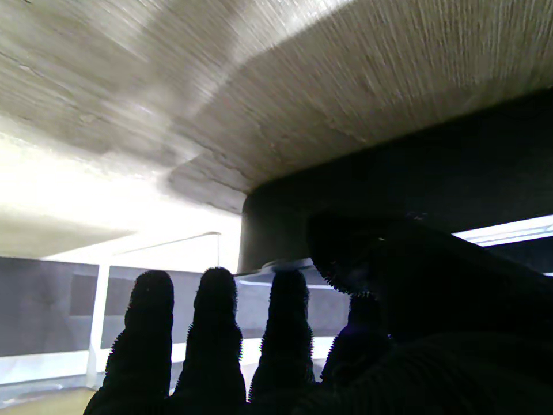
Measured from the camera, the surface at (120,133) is 0.138 m away.
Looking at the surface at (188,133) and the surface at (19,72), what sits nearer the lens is the surface at (19,72).
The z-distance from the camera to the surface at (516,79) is 0.116 m.
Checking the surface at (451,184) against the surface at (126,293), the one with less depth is the surface at (451,184).
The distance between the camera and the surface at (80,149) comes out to 0.148 m.
